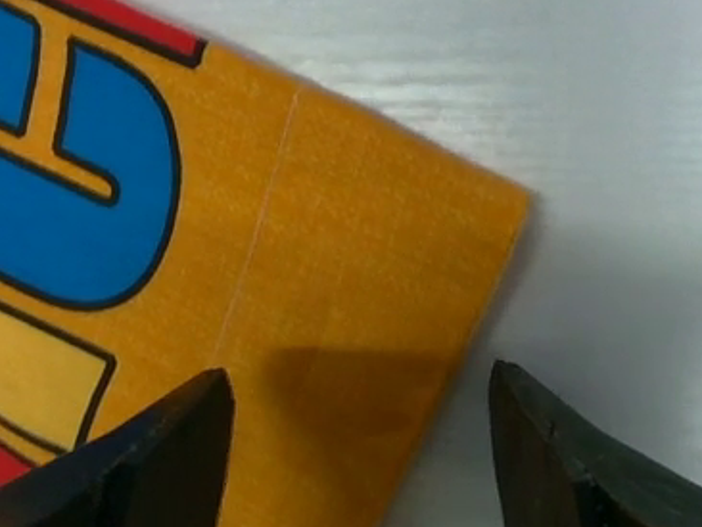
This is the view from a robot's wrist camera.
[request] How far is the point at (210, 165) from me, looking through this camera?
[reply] 15.4 cm.
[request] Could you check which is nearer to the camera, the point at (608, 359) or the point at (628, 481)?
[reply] The point at (628, 481).
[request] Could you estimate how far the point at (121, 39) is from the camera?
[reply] 15.5 cm.
